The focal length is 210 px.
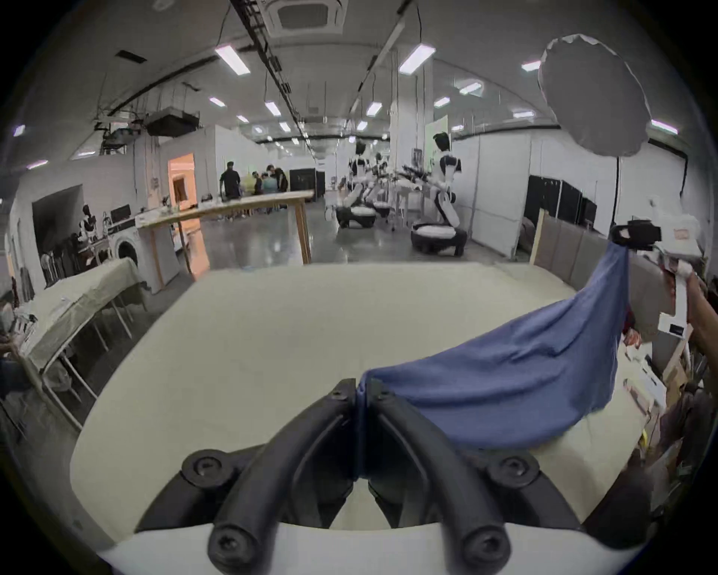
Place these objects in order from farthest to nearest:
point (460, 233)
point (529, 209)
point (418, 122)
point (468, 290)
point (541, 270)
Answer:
point (418, 122) → point (529, 209) → point (460, 233) → point (541, 270) → point (468, 290)

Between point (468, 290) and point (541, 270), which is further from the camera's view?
point (541, 270)

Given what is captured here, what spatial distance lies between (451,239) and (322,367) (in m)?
2.36

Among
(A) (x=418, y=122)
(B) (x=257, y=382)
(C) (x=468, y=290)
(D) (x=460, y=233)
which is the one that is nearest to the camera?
(B) (x=257, y=382)

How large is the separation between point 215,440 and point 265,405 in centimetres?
12.9

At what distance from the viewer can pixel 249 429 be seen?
0.994 feet

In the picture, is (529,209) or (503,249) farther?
(529,209)

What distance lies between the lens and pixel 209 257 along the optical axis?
2.64 m

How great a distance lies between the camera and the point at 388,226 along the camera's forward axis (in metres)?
3.95

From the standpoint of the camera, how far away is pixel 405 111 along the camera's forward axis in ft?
13.99

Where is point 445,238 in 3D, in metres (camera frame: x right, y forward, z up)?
(1.021, 2.343, 0.589)

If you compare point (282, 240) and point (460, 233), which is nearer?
point (460, 233)

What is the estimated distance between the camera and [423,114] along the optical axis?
167.93 inches

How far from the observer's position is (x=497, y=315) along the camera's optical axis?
25.22 inches

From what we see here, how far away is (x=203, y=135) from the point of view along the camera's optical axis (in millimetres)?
4056

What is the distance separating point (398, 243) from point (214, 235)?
3.89 m

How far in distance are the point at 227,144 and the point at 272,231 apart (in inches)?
174.49

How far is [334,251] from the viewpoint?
269.4cm

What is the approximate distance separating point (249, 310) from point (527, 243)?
13.712ft

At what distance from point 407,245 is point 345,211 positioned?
1288 millimetres

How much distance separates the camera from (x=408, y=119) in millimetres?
4385

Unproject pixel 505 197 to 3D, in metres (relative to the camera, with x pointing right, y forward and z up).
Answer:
(2.014, 2.307, 1.259)

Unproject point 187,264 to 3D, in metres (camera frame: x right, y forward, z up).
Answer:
(-2.115, 2.053, 0.294)
